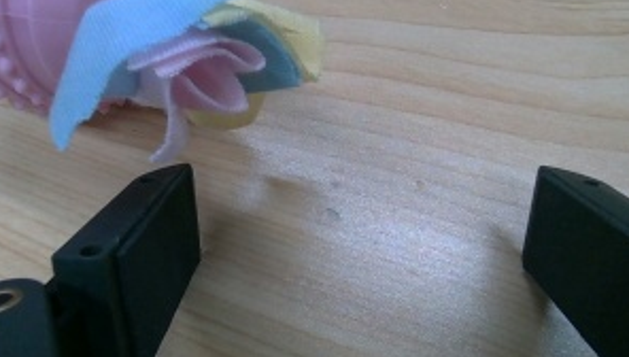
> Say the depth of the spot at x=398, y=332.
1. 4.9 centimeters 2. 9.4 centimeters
2
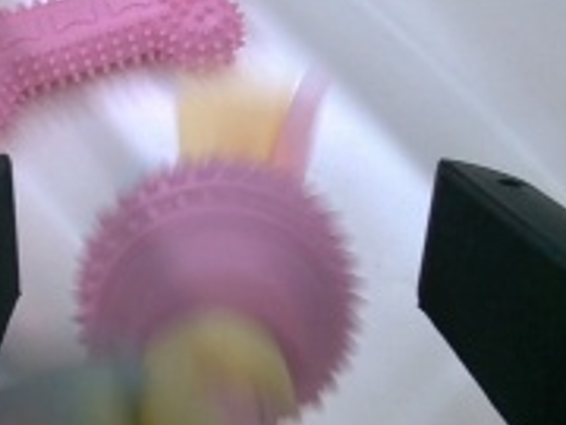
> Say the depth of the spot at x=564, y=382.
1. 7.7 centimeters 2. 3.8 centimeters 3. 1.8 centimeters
1
